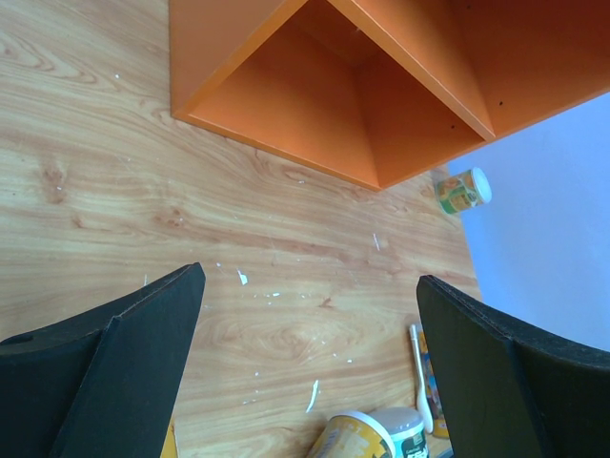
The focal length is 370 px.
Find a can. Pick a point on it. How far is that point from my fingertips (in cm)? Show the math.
Where the fingertips would meet: pixel (308, 278), depth ≈ 14.9 cm
Can: pixel (464, 191), depth ≈ 74.0 cm
Ahead = object depth - fingertip depth = 74.0 - 14.9 = 59.1 cm
Right of the fingertips ≈ 30.8 cm
Down from the fingertips ≈ -10.0 cm
Distance = √(ahead² + right² + down²) = √(59.1² + 30.8² + (-10.0)²) = 67.4 cm
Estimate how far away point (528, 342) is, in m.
0.08
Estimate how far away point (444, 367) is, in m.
0.12
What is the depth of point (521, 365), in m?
0.07
